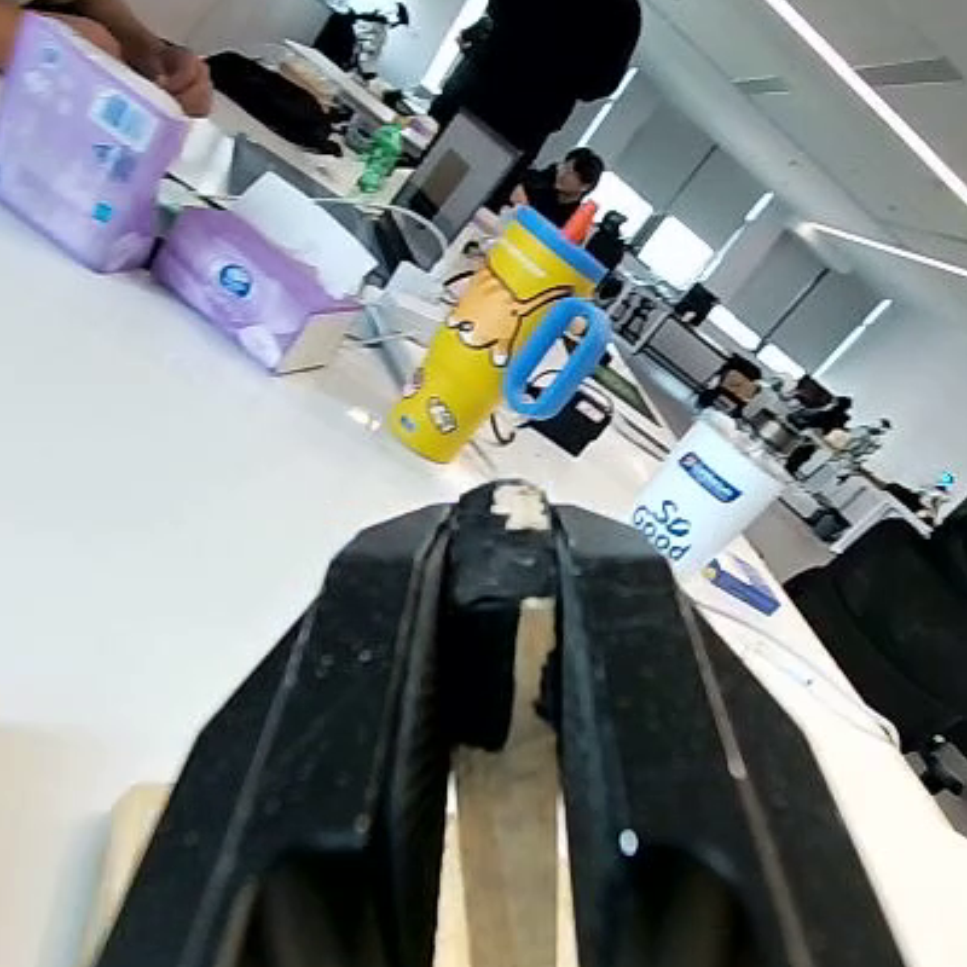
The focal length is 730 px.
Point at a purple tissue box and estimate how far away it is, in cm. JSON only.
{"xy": [88, 134], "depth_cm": 46.2}
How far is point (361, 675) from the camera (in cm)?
6.3
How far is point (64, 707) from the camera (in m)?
0.244
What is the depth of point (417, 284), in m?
0.760
